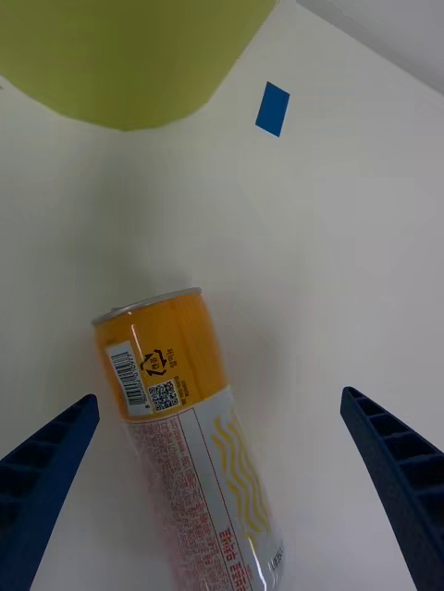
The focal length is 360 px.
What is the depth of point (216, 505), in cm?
14.1
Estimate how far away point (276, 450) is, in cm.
21.1
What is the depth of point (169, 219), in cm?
20.9
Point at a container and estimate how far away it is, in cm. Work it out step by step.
Pixel: (185, 425)
Edges: (143, 466), (243, 435)
Size in pixels = √((243 − 143)² + (466 − 435)²) = 105 px
Physical size ≈ 4.4 cm
Distance = focal length × physical size / size in pixels = 360 × 4.4 / 105 = 15.1 cm
